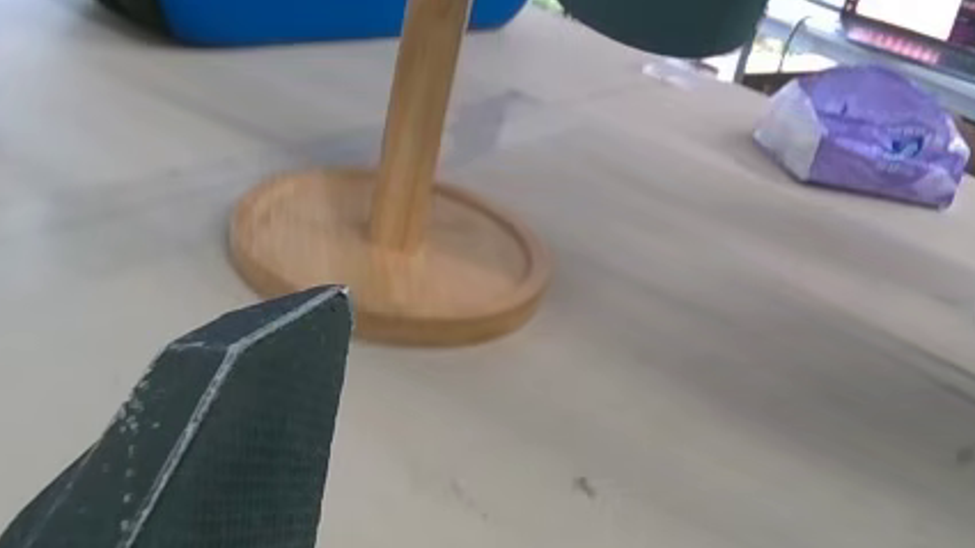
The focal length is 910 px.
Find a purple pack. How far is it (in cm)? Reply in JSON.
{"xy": [863, 136], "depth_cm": 57.4}
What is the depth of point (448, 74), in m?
0.316
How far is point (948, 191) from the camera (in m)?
0.596
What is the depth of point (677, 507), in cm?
26.0
